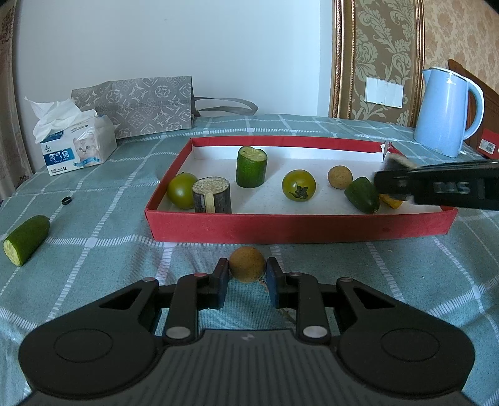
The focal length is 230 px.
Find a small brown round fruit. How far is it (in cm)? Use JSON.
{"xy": [246, 264], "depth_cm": 14.4}
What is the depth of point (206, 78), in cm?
67.6
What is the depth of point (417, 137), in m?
0.503
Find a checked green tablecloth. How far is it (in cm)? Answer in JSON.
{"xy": [94, 225], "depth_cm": 21.3}
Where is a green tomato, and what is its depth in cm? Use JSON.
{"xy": [181, 194], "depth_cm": 21.6}
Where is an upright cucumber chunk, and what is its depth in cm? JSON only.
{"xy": [251, 167], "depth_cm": 25.1}
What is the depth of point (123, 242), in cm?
19.4
